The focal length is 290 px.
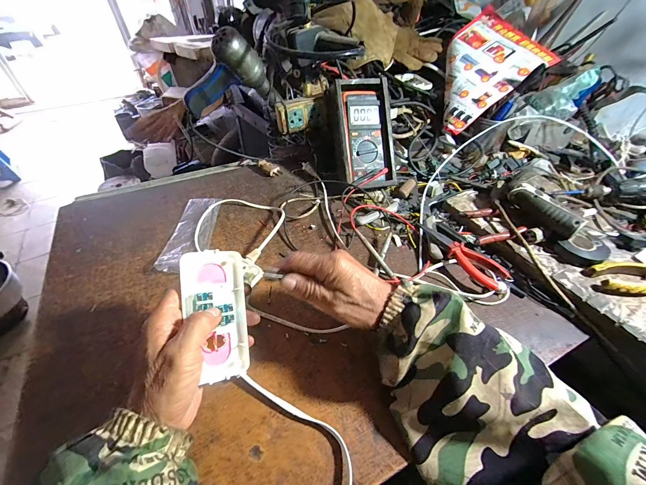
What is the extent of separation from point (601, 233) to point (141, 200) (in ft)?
2.722

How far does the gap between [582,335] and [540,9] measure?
0.729m

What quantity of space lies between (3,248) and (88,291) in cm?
180.5

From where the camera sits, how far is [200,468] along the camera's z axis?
0.267 m

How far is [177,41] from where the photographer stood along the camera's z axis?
6.245 feet

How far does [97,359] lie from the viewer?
33.7 centimetres

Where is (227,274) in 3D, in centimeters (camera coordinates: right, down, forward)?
(-10.4, 3.5, 31.2)

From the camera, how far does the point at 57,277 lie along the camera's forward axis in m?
0.411

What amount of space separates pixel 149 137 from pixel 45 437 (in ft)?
6.959

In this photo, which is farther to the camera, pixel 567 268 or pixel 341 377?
pixel 567 268

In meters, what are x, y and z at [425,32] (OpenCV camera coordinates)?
(0.312, -0.643, 0.873)

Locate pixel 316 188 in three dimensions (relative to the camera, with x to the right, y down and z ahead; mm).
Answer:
(-14, -113, 596)

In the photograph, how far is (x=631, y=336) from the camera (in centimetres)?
35.7

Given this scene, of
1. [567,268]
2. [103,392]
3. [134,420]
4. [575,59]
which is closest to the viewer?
[134,420]

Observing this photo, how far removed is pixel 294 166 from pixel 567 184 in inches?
23.35

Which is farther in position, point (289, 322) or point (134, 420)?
point (289, 322)

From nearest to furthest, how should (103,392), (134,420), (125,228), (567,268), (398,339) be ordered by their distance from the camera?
(134,420) → (398,339) → (103,392) → (567,268) → (125,228)

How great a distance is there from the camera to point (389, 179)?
58.3cm

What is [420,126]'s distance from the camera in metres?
0.645

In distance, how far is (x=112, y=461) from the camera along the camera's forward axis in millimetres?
197

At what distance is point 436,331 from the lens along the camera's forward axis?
0.281 metres

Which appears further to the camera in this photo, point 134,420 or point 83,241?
point 83,241

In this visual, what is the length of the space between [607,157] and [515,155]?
7.74 inches
